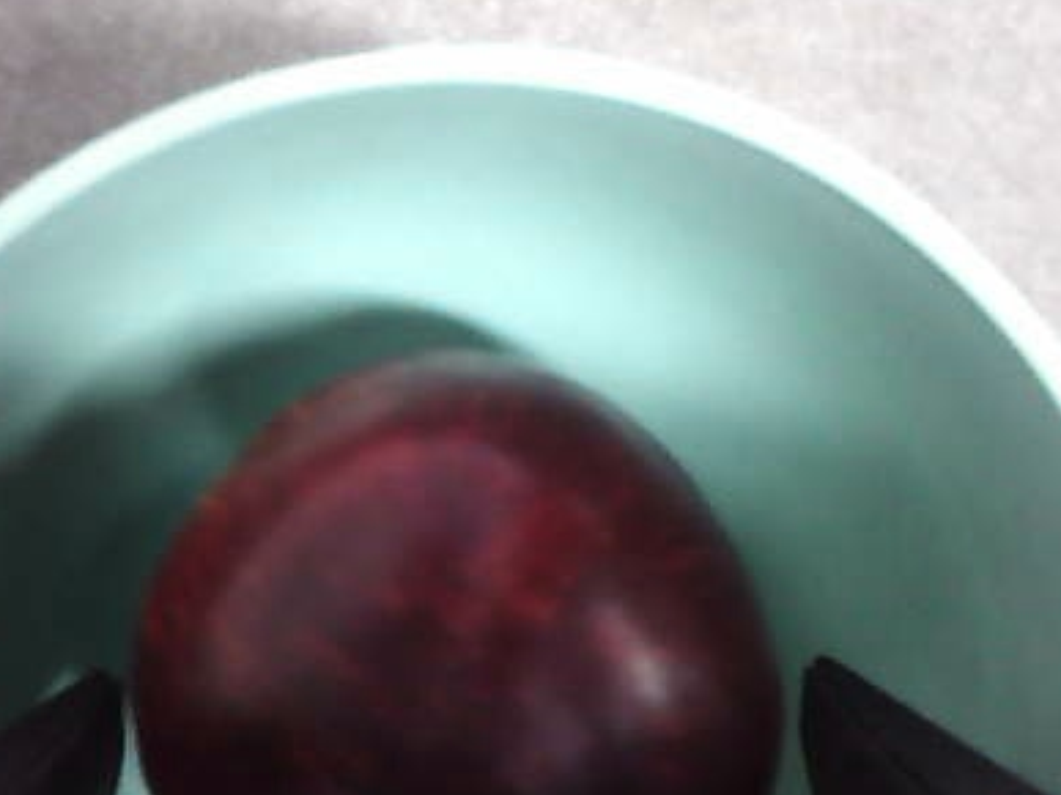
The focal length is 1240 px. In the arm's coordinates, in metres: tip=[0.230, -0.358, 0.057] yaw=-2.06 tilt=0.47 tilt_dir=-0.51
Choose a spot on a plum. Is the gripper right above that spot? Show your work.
Plum: pixel (461, 689)
Where the gripper would land: (477, 701)
Offset right in the picture ≈ -0.001 m
Offset up in the picture ≈ 0.004 m
Picture right, in the arm's axes = (cos(yaw), sin(yaw)) = (cos(-2.06), sin(-2.06)) = (-0.470, -0.883)
Picture up, in the arm's axes = (-sin(yaw), cos(yaw)) = (0.883, -0.470)
Move = offset right × picture right + offset up × picture up = -0.001 × (-0.470, -0.883) + 0.004 × (0.883, -0.470) = (0.004, -0.001) m
New position = tip + move = (0.230, -0.358) + (0.004, -0.001) = (0.234, -0.359) m
Distance to move = √(0.004² + (-0.001)²) = 0.004 m
Lined up (within 0.02 m)? 0.004 < 0.02, so yes
